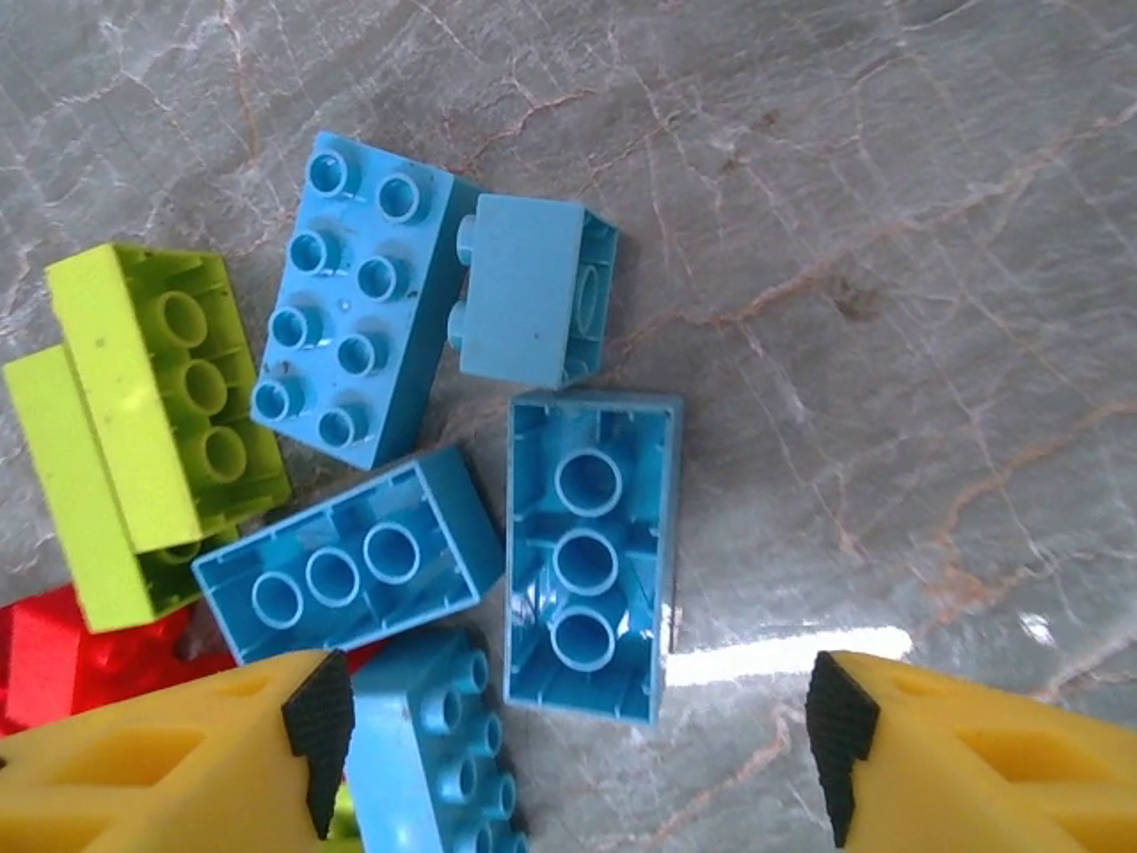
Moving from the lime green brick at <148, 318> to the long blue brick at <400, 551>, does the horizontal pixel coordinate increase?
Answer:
yes
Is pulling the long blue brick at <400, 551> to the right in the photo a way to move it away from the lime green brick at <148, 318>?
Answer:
yes
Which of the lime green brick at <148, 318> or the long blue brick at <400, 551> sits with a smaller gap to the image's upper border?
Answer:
the lime green brick
